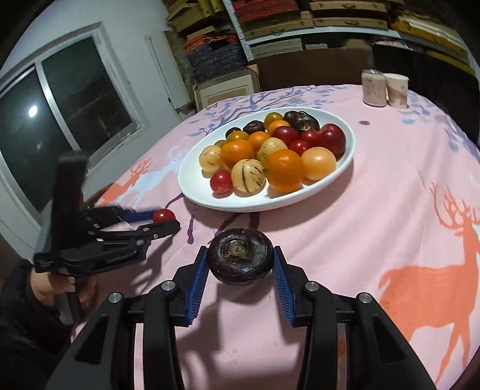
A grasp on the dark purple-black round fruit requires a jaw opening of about 4 centimeters.
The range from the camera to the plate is 16 centimeters.
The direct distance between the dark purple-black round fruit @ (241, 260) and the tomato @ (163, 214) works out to 15 centimeters.
